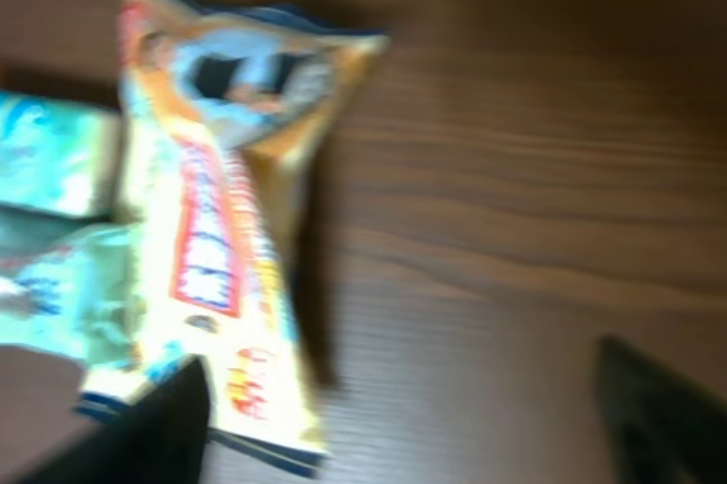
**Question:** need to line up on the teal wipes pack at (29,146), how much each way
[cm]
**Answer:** Left 17.4 cm / up 0.3 cm.

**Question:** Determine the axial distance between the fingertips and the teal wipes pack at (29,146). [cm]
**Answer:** Approx. 15.0 cm.

